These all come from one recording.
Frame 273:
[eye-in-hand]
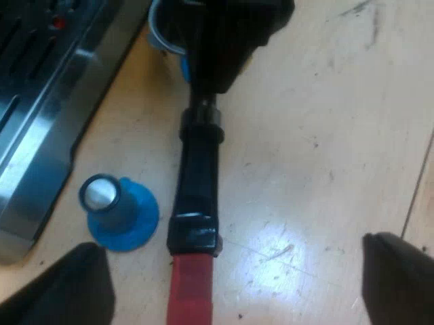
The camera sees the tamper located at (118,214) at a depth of 251 mm.
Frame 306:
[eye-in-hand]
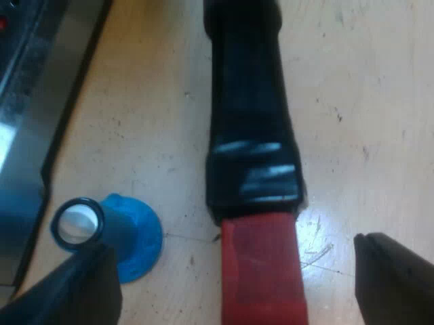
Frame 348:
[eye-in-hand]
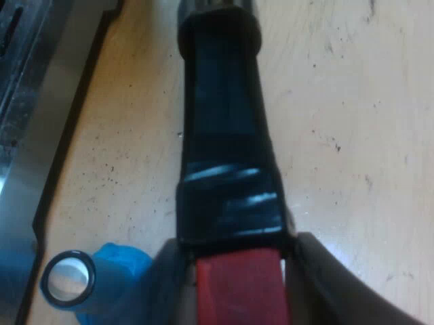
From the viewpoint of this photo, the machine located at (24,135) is 223 mm away.
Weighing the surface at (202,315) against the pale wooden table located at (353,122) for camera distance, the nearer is the surface at (202,315).
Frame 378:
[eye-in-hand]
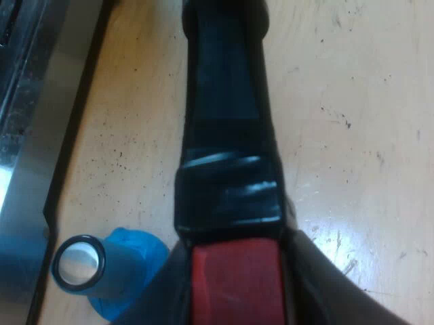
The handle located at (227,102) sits 109 mm from the camera.
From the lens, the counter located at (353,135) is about 244 mm away.
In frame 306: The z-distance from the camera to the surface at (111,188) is 260 mm.
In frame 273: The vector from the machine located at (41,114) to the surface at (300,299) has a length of 214 mm.
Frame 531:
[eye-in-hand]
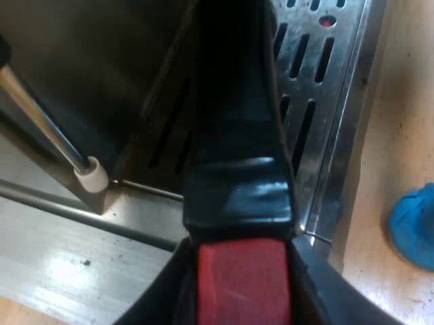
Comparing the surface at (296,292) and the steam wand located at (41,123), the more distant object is the steam wand located at (41,123).
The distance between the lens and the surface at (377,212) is 266 mm.
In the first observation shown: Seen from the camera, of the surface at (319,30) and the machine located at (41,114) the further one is the surface at (319,30).
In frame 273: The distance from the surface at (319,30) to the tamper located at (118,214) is 230 mm.
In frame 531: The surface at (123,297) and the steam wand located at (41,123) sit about 100 mm from each other.
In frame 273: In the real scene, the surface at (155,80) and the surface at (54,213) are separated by 131 mm, point to point.
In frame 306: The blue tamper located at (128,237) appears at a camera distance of 217 mm.
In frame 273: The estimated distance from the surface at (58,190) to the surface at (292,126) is 182 mm.
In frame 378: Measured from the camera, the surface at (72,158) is 269 mm away.
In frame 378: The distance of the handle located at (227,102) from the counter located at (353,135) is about 156 mm.
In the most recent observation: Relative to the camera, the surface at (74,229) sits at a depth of 233 mm.
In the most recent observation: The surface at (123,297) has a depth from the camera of 214 mm.
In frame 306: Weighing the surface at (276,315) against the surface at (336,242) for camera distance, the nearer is the surface at (276,315).
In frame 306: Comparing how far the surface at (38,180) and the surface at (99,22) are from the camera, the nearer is the surface at (38,180).
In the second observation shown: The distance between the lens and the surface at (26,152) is 228 mm.
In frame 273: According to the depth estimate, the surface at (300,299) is 285 mm from the camera.
